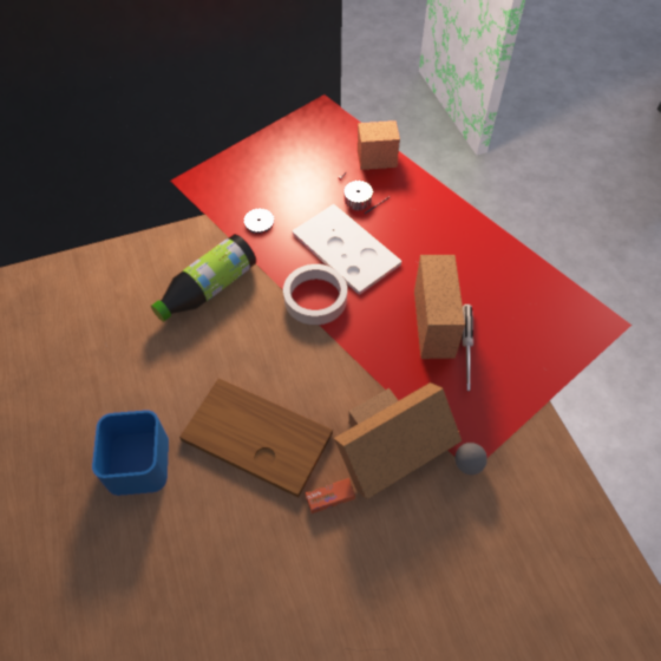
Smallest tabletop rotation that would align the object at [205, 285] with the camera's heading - 45 deg
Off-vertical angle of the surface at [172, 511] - 90 deg
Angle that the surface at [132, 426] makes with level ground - 90 deg
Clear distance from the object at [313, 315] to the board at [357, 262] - 0.8 centimeters
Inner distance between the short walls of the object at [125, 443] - 7.8 centimeters
